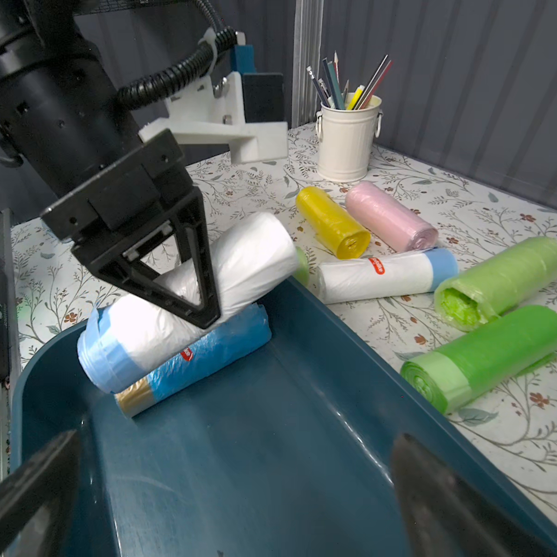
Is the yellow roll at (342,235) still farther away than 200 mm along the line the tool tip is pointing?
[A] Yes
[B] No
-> A
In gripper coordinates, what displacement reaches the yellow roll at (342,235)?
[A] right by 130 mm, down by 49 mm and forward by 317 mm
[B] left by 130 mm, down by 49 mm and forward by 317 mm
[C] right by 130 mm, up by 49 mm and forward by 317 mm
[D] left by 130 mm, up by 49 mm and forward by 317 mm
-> A
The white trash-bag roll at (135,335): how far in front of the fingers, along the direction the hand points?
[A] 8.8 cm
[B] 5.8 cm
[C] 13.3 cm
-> A
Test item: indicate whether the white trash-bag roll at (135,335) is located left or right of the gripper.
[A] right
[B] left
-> B
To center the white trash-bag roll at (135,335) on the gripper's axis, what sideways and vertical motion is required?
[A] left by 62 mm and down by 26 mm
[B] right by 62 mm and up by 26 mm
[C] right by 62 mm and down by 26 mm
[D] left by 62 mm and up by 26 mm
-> A
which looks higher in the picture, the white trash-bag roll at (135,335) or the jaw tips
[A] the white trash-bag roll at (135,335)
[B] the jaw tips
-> A
